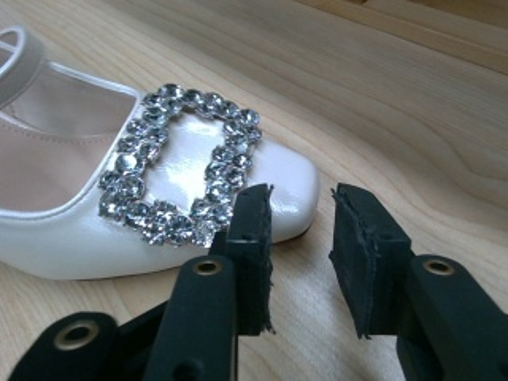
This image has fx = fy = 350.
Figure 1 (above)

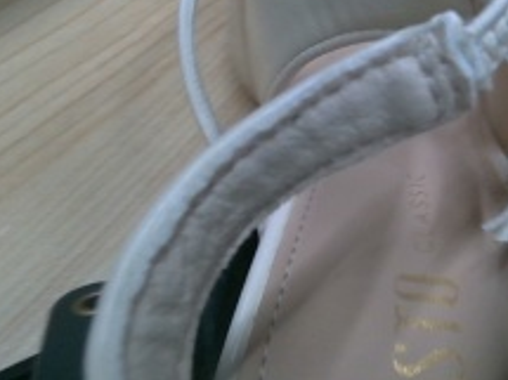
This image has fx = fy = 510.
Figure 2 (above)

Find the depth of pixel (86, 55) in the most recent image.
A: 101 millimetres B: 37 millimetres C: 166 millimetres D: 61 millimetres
C
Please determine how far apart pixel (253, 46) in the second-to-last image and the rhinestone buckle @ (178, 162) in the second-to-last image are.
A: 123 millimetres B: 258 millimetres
A
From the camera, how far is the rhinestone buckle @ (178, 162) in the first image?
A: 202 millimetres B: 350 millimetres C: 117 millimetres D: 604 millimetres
C
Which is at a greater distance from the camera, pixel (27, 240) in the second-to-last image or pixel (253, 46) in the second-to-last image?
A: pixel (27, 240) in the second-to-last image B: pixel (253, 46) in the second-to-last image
B
